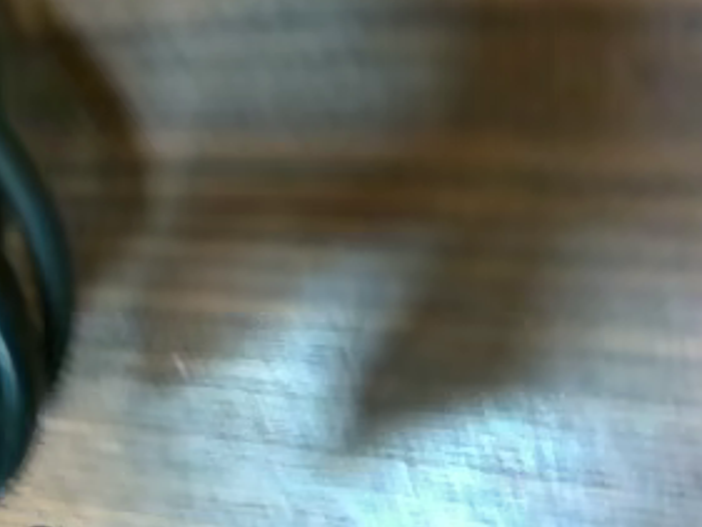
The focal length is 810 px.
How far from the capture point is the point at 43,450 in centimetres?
11.6

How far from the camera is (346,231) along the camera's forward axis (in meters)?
0.10

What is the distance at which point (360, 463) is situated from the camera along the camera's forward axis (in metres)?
0.11

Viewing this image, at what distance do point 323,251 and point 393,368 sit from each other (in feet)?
0.06

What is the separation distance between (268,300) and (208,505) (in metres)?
0.04

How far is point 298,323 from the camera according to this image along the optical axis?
4.01 inches

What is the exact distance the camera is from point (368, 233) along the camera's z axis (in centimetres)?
9.6

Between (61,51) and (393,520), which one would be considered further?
(393,520)

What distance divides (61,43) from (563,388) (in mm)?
71

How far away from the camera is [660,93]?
86 millimetres

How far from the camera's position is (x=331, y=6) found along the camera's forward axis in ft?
0.28

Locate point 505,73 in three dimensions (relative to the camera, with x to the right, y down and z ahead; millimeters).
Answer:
(15, -19, 87)

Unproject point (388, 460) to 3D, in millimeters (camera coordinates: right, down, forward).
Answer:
(5, 26, 109)

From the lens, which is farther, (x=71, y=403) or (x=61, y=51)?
(x=71, y=403)

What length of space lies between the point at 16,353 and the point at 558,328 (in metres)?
0.06

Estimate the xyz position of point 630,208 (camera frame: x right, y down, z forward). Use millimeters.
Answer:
(28, -6, 91)

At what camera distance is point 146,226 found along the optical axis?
0.322 ft

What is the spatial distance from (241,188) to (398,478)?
4.4cm

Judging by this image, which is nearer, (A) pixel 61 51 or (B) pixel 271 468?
(A) pixel 61 51

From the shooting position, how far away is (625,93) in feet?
0.28
